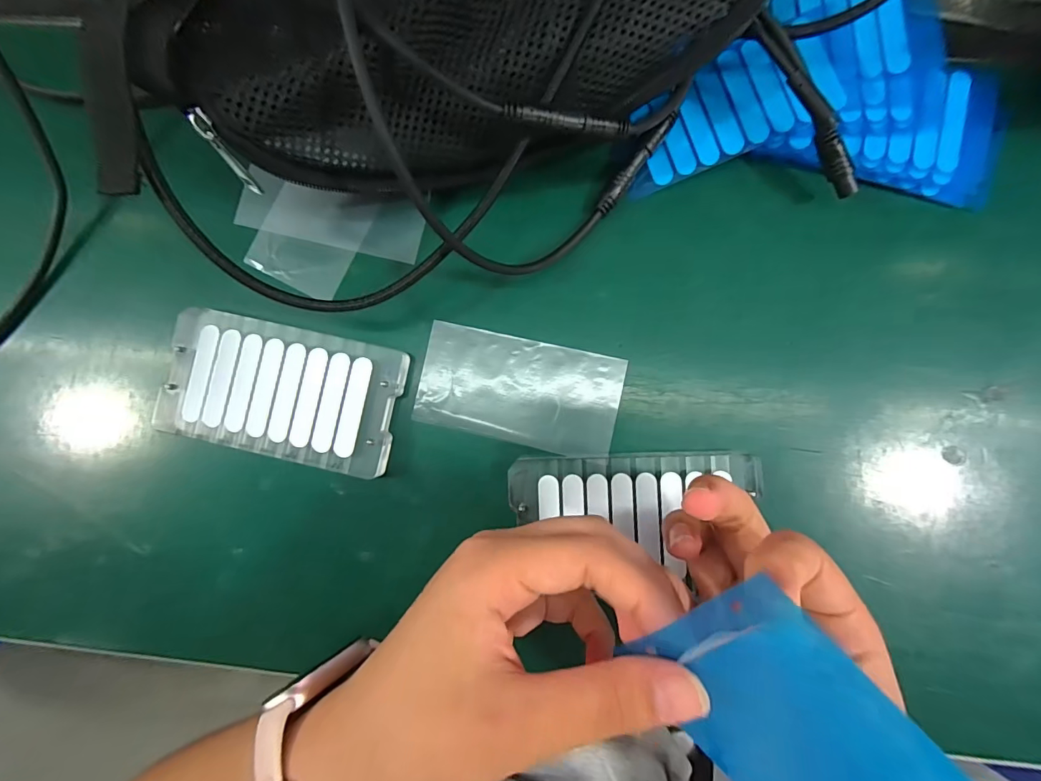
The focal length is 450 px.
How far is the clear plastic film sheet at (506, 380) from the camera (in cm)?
24.0
